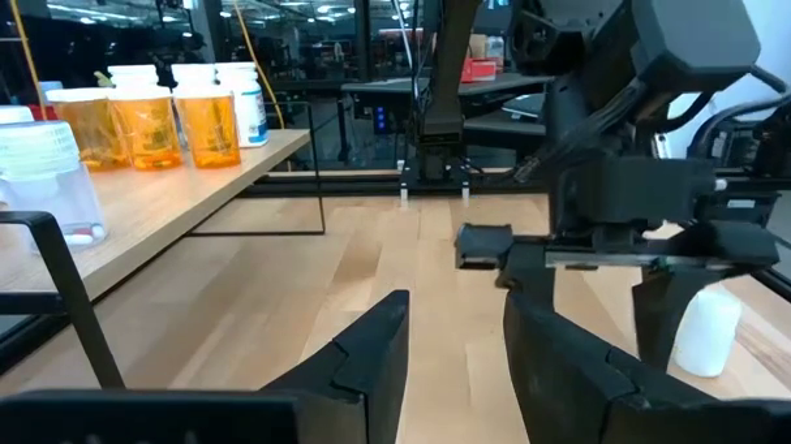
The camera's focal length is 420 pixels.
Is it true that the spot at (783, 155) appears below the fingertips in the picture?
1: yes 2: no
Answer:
2
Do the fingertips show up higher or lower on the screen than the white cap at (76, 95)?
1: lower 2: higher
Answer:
1
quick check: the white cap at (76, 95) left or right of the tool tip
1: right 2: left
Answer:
2
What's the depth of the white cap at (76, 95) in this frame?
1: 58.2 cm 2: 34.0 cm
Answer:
2
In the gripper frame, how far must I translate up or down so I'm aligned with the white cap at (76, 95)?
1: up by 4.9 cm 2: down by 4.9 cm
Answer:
1
